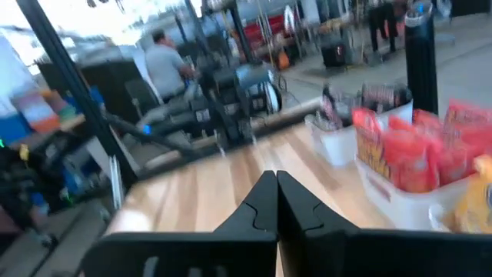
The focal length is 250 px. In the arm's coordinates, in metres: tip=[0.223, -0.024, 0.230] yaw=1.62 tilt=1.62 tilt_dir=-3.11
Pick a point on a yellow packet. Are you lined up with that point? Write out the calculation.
Yellow packet: at (473, 208)
Where the gripper would land if it went straight down: below the image
Gap right in the image ≈ 0.159 m
Gap up in the image ≈ 0.096 m
Image right, in the arm's axes = (cos(yaw), sin(yaw)) = (cos(1.62), sin(1.62)) = (-0.049, 0.999)
Image up, in the arm's axes = (-sin(yaw), cos(yaw)) = (-0.999, -0.049)
Move = gap right × image right + gap up × image up = 0.159 × (-0.049, 0.999) + 0.096 × (-0.999, -0.049) = (-0.104, 0.154) m
Target = tip + move = (0.223, -0.024) + (-0.104, 0.154) = (0.119, 0.130) m
Distance to move = √((-0.104)² + 0.154²) = 0.186 m
Lined up (within 0.02 m)? 0.186 ≥ 0.02, so no
